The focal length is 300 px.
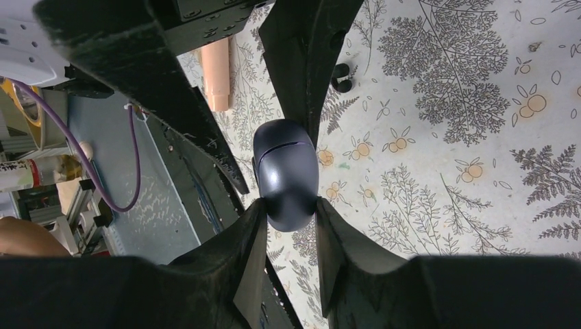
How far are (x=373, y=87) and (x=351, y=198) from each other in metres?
0.11

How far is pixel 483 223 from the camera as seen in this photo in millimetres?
232

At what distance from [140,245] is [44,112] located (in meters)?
0.42

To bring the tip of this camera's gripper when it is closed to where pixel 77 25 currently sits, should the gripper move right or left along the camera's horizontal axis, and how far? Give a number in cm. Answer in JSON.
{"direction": "left", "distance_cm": 4.6}

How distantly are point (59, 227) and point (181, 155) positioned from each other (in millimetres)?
740

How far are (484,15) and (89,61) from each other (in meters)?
0.24

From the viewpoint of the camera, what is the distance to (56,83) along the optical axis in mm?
372

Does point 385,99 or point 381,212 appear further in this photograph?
point 381,212

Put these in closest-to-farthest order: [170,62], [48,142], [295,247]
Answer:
1. [170,62]
2. [295,247]
3. [48,142]

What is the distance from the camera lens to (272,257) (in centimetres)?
39.1

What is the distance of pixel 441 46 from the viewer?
0.745 ft

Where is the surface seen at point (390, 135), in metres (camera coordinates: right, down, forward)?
(0.087, -0.029, 0.265)

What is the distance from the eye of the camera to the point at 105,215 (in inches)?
28.74

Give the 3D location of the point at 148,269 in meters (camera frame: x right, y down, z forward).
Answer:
(-0.017, 0.012, 0.034)

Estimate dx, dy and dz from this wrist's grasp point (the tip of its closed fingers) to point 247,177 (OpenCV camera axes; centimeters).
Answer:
(-5.9, -0.5, 24.3)

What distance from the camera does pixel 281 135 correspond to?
0.428ft

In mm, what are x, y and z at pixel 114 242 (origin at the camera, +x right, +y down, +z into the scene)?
(-457, 191, 749)

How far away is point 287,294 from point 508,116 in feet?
1.03

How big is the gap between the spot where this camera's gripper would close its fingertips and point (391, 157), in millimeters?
151

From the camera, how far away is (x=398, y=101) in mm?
255

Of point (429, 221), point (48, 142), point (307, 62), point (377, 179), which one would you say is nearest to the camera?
point (307, 62)

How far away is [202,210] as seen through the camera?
0.46m

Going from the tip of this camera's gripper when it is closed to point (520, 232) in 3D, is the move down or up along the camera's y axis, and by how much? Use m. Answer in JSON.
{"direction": "down", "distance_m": 0.030}

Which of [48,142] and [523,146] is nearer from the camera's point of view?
[523,146]

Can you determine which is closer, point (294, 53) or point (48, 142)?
point (294, 53)

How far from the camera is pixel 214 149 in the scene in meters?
0.13

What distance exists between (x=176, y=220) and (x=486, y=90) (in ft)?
1.61
